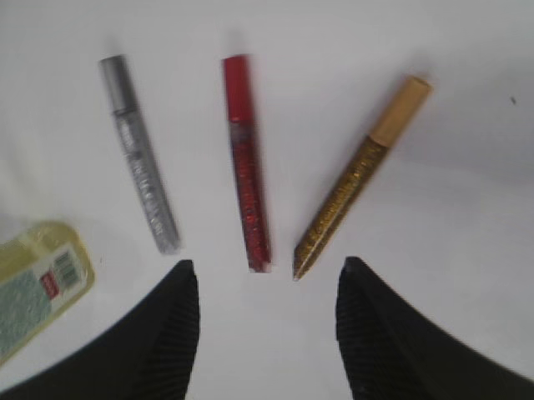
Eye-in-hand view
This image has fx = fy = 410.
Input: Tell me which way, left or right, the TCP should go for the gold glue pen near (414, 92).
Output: right
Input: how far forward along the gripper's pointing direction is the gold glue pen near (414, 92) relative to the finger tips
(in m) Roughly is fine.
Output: 0.09 metres
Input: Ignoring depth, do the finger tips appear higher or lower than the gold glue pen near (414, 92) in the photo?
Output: lower
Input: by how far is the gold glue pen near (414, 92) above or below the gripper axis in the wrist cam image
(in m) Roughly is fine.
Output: up by 0.03 metres
